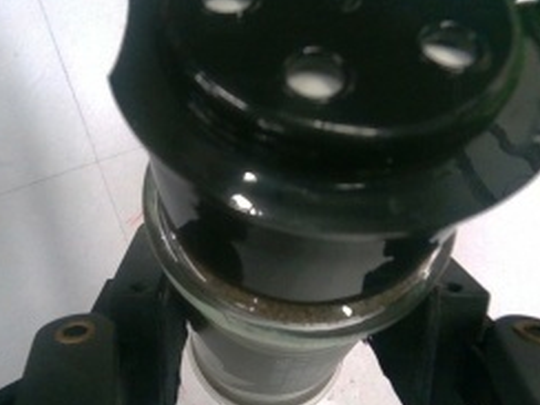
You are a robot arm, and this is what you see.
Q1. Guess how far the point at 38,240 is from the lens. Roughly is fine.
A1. 23 centimetres.

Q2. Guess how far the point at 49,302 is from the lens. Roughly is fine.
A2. 21 centimetres.

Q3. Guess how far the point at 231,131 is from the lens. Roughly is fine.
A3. 4 centimetres.

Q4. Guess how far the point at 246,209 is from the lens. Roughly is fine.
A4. 4 centimetres.

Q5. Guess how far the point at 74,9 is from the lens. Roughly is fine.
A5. 31 centimetres.

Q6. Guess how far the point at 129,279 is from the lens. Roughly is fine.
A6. 8 centimetres.

